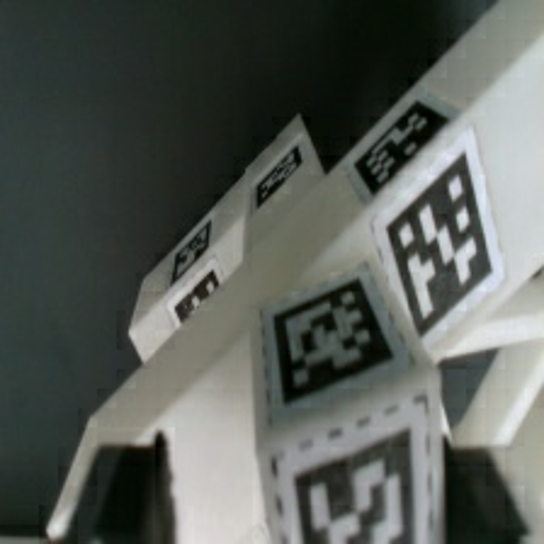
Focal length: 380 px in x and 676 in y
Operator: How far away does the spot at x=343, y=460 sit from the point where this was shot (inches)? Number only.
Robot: 2.5
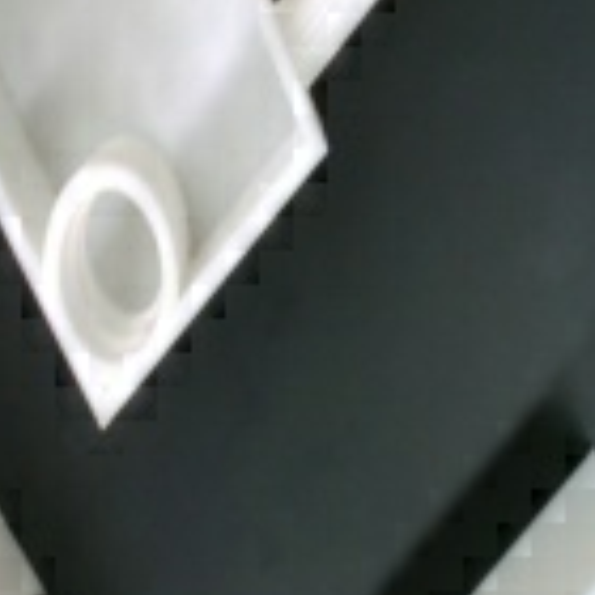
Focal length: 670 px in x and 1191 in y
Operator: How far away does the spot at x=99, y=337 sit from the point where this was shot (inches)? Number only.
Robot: 6.9
